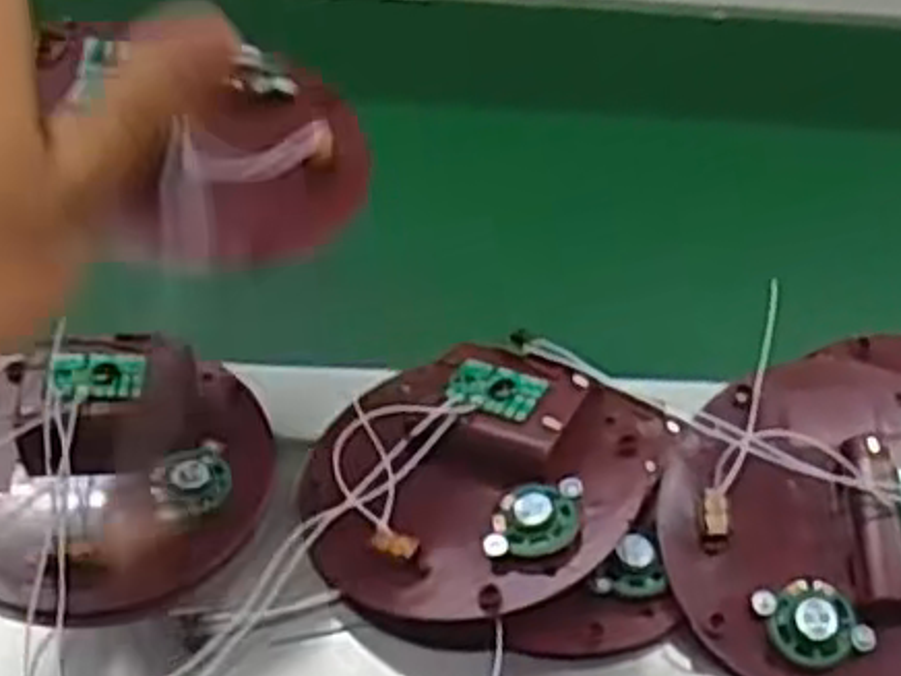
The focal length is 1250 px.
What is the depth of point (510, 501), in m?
0.420
